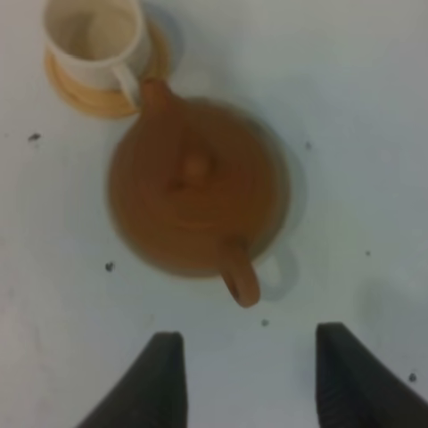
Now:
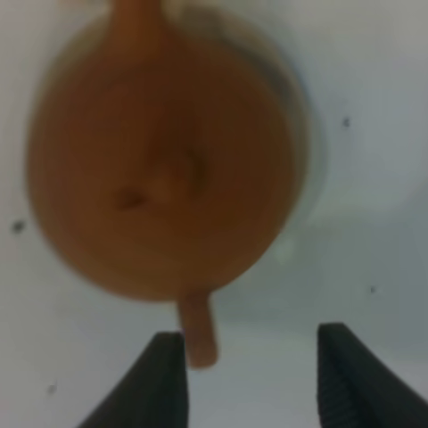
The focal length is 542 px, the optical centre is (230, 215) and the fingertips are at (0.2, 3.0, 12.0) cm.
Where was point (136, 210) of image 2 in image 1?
[180, 192]
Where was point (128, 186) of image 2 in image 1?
[173, 178]
